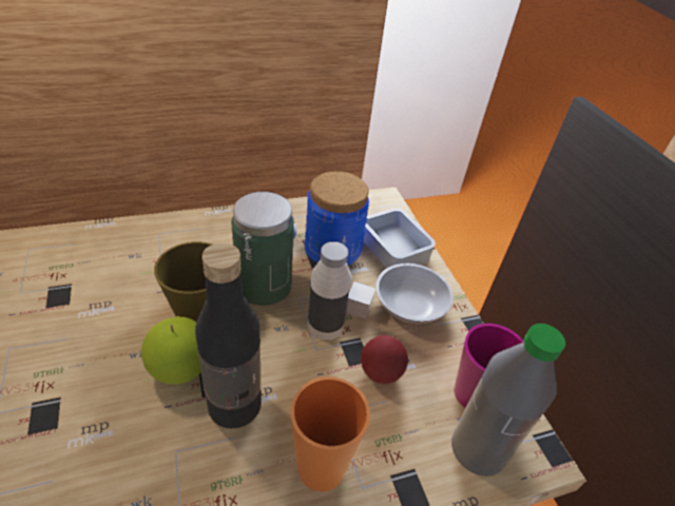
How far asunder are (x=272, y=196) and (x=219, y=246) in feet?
0.716

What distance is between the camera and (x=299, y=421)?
47.0cm

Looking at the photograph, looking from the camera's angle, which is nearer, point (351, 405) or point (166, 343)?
point (351, 405)

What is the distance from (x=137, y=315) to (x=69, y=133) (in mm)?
400

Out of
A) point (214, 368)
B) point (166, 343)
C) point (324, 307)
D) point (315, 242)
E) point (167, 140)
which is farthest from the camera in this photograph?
point (167, 140)

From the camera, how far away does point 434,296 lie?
2.298 ft

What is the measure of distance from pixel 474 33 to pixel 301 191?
2.826 ft

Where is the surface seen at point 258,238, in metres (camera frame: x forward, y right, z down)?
(0.585, -0.093, -0.017)

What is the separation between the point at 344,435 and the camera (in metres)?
0.502

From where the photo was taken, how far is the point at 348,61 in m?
0.903

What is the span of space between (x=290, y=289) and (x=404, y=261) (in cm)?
17.3

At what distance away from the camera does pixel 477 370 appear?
524 mm

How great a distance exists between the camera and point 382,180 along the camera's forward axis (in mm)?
1812

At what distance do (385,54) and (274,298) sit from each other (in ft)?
3.523

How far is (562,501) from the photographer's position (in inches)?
42.96

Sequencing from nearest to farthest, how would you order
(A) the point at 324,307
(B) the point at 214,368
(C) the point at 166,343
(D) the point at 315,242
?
(B) the point at 214,368
(C) the point at 166,343
(A) the point at 324,307
(D) the point at 315,242

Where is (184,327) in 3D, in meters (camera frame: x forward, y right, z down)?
(0.548, -0.170, 0.082)

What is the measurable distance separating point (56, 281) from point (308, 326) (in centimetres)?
34.6

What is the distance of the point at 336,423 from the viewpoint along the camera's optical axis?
501 millimetres

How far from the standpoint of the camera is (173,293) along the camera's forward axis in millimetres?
577

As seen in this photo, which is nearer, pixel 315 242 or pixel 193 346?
pixel 193 346

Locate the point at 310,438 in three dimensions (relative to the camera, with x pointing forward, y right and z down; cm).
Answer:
(51.4, -2.8, 19.2)

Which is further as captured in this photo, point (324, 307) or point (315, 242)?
point (315, 242)
